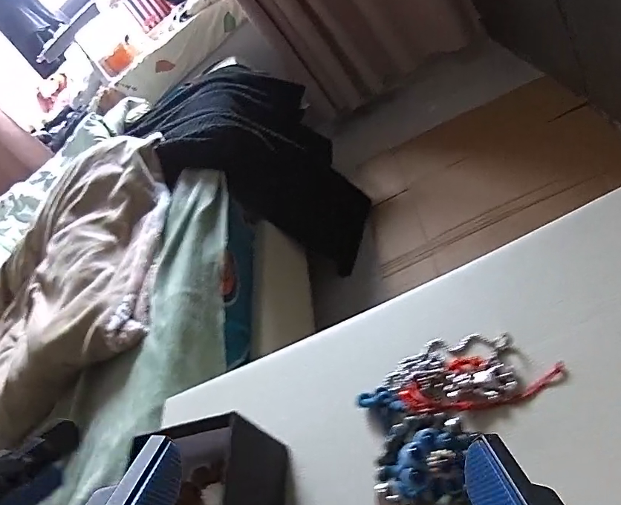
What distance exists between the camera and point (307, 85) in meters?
1.533

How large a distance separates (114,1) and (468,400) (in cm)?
233.9

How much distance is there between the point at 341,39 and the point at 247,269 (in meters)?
1.010

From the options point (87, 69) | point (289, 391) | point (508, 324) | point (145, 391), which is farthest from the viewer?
point (87, 69)

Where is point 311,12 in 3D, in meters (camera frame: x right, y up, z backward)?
(0.000, 0.810, -1.388)

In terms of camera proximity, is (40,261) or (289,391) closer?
(289,391)

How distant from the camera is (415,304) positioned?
315 mm

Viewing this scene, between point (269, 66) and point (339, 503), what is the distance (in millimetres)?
1539

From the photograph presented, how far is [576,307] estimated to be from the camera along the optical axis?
237mm

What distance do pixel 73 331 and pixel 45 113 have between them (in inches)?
89.33

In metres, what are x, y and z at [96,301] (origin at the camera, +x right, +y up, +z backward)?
(-0.278, -0.056, -0.546)

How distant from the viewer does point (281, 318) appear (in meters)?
0.773

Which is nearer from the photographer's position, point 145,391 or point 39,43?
point 145,391

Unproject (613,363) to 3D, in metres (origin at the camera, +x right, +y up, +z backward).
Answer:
(0.163, -0.054, -0.201)

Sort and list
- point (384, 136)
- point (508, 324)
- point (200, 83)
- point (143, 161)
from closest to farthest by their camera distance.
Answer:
1. point (508, 324)
2. point (143, 161)
3. point (200, 83)
4. point (384, 136)

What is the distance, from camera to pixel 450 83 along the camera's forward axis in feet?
4.739

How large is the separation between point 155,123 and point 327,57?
2.060 feet

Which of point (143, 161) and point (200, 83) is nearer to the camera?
point (143, 161)

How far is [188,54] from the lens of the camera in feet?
5.132

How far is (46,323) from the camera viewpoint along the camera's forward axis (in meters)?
0.544

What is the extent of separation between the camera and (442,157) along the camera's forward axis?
46.94 inches

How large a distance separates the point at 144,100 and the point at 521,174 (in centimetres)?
123.9

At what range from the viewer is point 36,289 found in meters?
0.691
